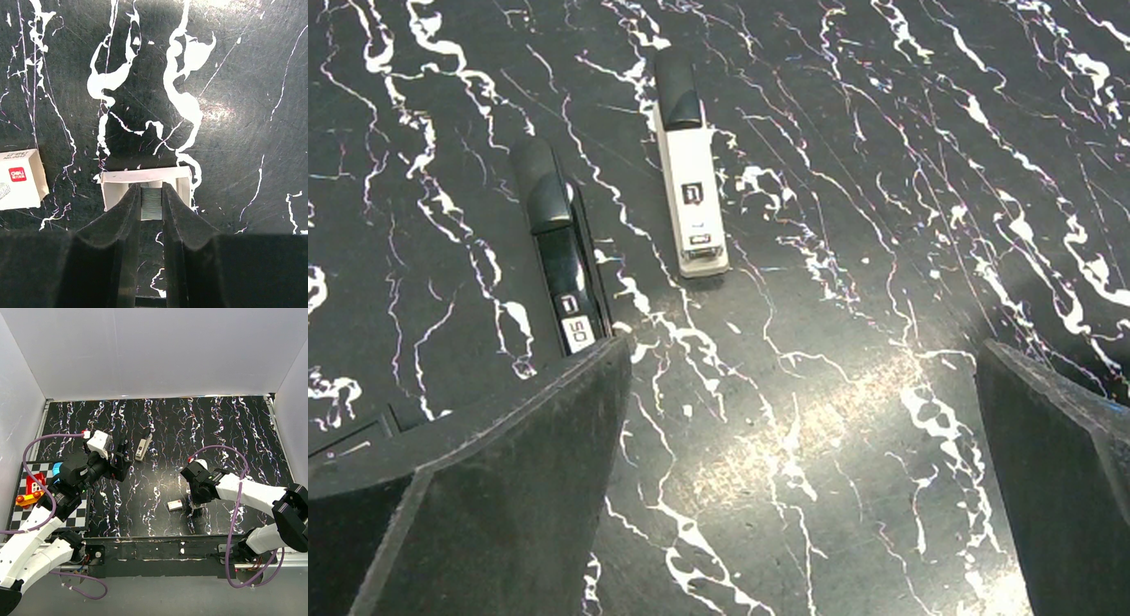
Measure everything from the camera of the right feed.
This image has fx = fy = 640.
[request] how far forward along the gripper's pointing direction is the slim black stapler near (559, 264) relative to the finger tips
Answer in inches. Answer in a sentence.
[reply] The along-axis distance from the fingertips to the slim black stapler near (559, 264) works out to 6.4 inches.
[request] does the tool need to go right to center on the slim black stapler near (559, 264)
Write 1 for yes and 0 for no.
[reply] 0
